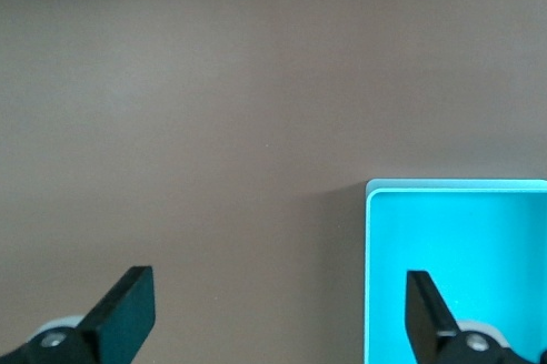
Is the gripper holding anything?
No, there is nothing between its two fingers.
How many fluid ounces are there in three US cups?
24 fluid ounces
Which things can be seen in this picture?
There is a bright turquoise container, and two dark gripper fingers with round metal screws.
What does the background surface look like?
It is a plain, smooth, greyish-brown surface.
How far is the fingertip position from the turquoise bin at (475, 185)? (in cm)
around 35 cm
